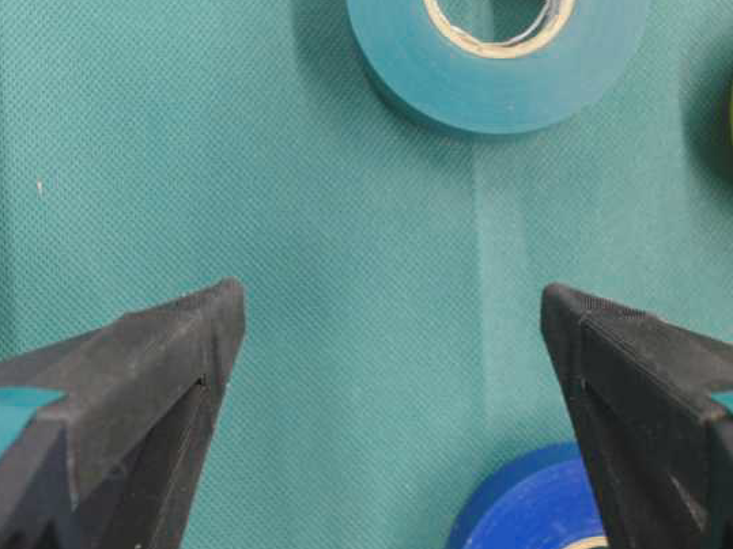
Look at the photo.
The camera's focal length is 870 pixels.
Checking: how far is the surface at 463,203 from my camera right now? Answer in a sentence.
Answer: In camera coordinates, the surface at 463,203 has a depth of 22.2 cm.
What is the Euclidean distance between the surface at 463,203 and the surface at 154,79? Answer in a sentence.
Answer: The actual distance between the surface at 463,203 and the surface at 154,79 is close to 8.4 cm.
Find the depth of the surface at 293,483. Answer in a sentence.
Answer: The distance from the camera to the surface at 293,483 is 22.0 cm.
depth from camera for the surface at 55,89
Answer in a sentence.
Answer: The camera sees the surface at 55,89 at a depth of 21.6 cm.
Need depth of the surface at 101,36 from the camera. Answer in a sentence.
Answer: The distance from the camera to the surface at 101,36 is 21.6 cm.
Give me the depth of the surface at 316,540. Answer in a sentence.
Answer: The depth of the surface at 316,540 is 22.0 cm.
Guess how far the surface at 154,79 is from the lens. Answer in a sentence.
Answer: Relative to the camera, the surface at 154,79 sits at a depth of 21.7 cm.
